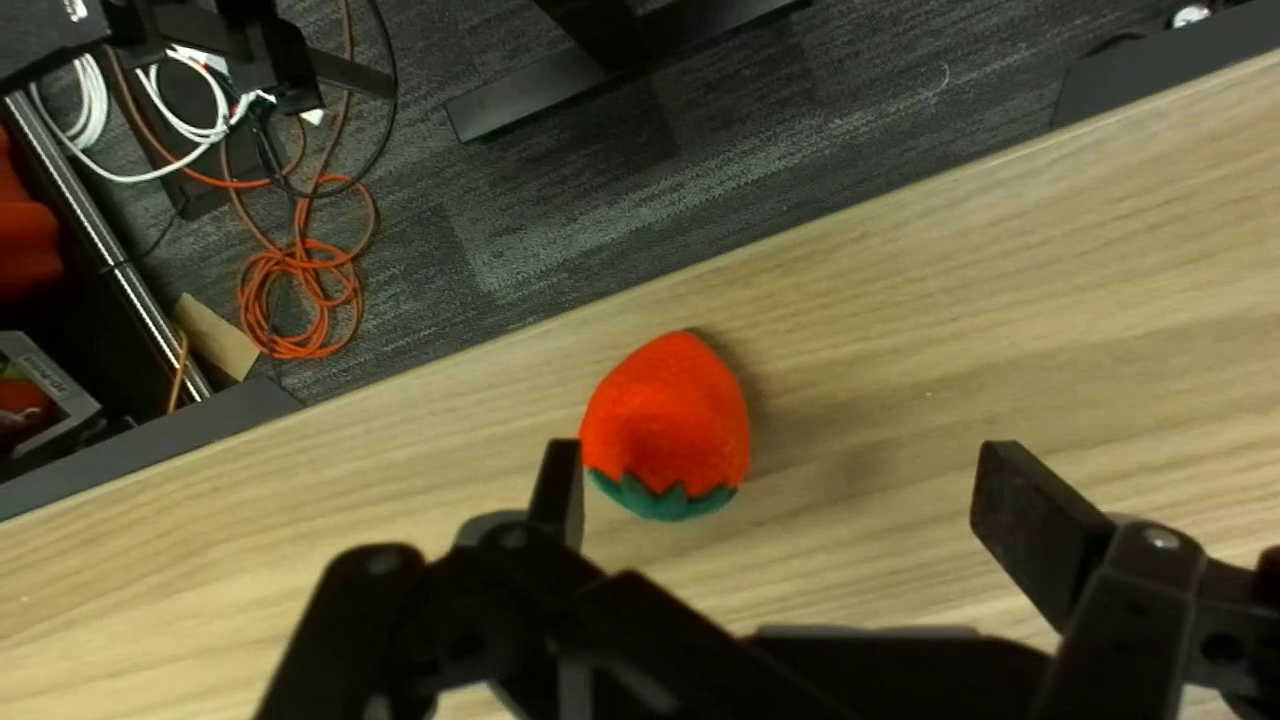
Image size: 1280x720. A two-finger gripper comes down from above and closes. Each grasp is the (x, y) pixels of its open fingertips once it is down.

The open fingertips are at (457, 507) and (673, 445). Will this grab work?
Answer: No

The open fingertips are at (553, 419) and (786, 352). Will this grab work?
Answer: Yes

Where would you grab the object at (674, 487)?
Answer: [[562, 385], [791, 440]]

